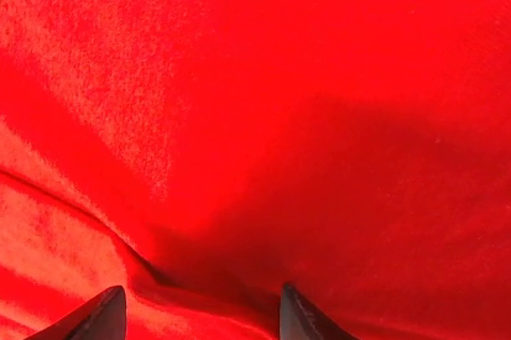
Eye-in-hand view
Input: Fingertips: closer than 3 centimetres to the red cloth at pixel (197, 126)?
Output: No
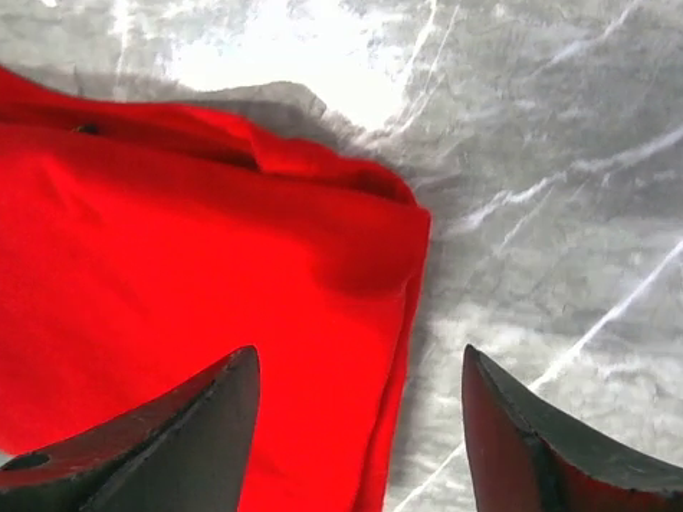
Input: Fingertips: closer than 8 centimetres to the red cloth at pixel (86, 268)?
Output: No
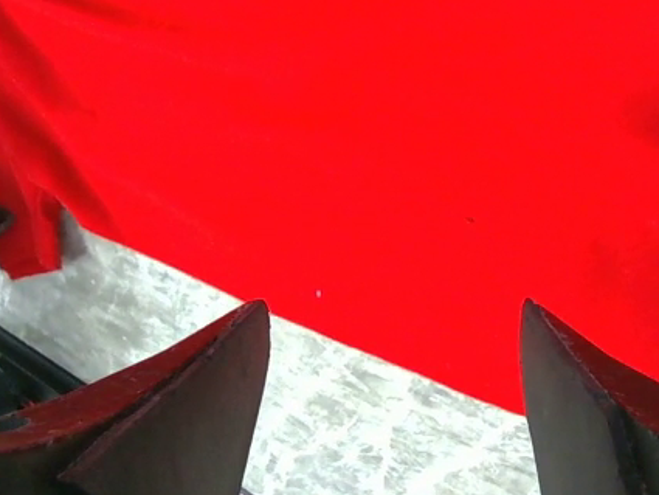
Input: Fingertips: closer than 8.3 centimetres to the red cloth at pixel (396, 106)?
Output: No
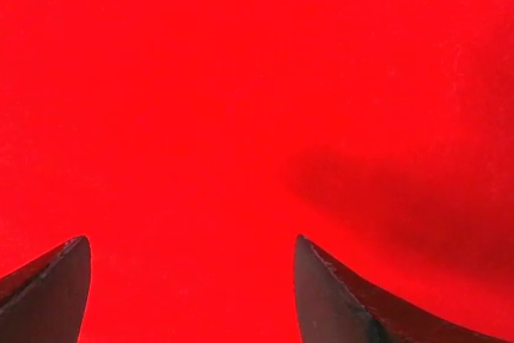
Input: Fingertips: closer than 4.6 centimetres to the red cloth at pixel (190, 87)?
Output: No
